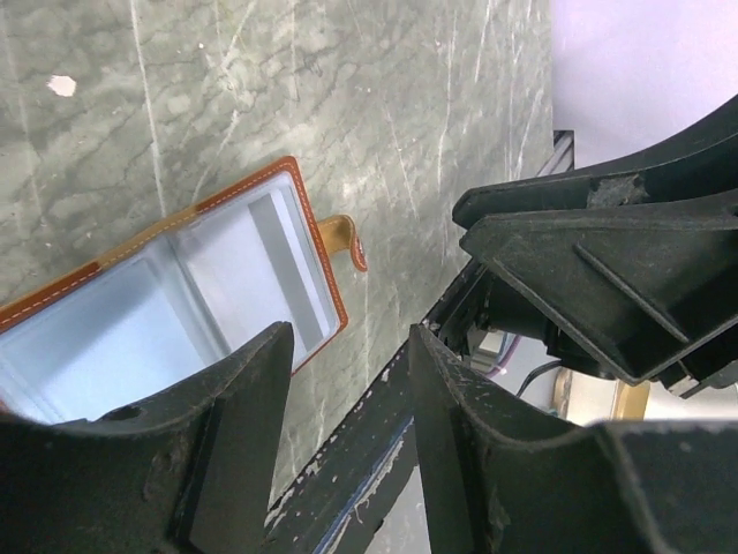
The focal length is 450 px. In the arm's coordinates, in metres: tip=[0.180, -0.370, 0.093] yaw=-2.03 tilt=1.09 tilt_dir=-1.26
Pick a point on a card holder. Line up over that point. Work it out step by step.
Card holder: pixel (163, 306)
Spot straight below the gripper: (227, 301)
Gap right in the picture ≈ -0.029 m
Gap up in the picture ≈ 0.005 m
Picture right, in the arm's axes = (cos(yaw), sin(yaw)) = (cos(-2.03), sin(-2.03)) = (-0.443, -0.896)
Picture up, in the arm's axes = (-sin(yaw), cos(yaw)) = (0.896, -0.443)
Move = gap right × picture right + gap up × picture up = -0.029 × (-0.443, -0.896) + 0.005 × (0.896, -0.443) = (0.017, 0.024) m
Goal = tip + move = (0.180, -0.370) + (0.017, 0.024) = (0.197, -0.346) m
Distance to move = √(0.017² + 0.024²) = 0.029 m
Lined up before the move (within 0.02 m)? 0.029 ≥ 0.02, so no
